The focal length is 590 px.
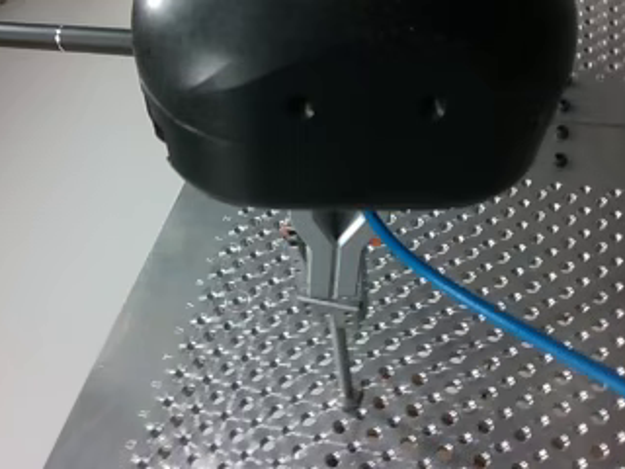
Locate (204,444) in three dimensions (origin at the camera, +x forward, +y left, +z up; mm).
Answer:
(355, 66, -127)

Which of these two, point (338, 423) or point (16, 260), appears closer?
point (338, 423)

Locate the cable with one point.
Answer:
(495, 313)

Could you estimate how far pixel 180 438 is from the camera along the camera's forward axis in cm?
35.8

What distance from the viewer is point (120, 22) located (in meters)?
1.880

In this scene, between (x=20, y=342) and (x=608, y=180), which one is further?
(x=20, y=342)

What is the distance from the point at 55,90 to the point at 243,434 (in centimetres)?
165.5

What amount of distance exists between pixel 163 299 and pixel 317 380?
0.421 feet

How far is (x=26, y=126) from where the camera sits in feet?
5.506

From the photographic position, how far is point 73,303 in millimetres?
1326

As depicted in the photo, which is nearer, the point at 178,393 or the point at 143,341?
the point at 178,393

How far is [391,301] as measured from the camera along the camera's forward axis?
401 millimetres

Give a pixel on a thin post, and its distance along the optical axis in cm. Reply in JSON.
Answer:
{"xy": [344, 368], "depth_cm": 32.6}

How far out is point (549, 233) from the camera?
41.6 centimetres

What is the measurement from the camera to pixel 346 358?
0.318m

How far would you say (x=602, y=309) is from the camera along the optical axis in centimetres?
37.8

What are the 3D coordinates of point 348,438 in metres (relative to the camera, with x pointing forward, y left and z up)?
(0.347, -0.021, -0.120)

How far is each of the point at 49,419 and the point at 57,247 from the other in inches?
16.32

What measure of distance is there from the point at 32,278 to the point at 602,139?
1274mm
